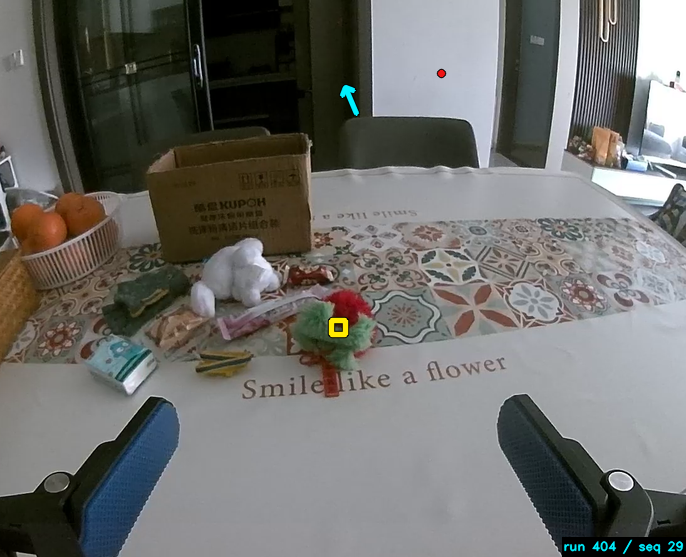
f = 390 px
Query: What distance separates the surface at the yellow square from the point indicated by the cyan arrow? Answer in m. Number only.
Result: 1.65
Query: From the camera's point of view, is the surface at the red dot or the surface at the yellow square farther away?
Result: surface at the red dot
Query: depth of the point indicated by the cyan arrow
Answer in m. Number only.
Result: 1.70
